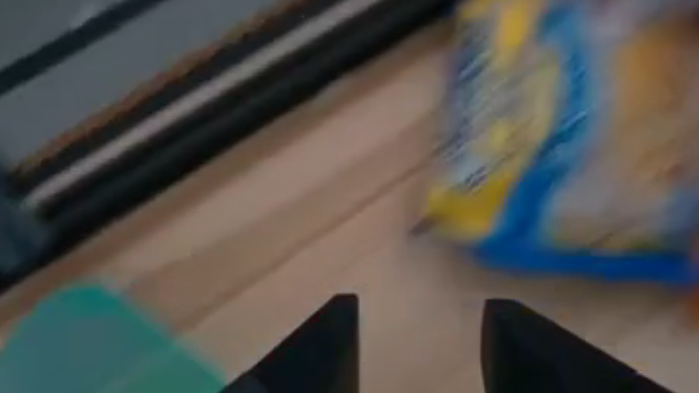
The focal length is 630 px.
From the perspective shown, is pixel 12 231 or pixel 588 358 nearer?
pixel 588 358

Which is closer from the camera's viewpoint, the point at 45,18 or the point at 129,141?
the point at 129,141

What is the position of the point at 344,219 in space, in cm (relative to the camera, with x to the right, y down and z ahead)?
(-0.2, 1.1, 29.0)

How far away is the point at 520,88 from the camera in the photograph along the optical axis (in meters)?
0.281

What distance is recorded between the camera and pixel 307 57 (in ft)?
1.022

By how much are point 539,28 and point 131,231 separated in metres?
0.211

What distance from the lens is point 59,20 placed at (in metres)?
1.465

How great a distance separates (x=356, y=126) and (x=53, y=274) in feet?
0.517

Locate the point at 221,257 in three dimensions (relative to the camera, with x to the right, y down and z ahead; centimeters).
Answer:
(-5.8, 2.8, 28.9)

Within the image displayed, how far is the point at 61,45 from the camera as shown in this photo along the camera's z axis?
4.707 ft

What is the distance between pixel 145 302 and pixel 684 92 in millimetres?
255

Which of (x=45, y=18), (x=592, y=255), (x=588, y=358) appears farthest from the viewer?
(x=45, y=18)

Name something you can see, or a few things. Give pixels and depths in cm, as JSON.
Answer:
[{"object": "blue-yellow packet", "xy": [526, 135], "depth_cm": 27.1}]

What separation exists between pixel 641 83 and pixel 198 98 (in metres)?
0.204

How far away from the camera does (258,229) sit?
11.52 inches

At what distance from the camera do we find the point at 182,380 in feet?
0.877

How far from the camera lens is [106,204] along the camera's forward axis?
0.290 metres

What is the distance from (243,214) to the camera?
0.297 m
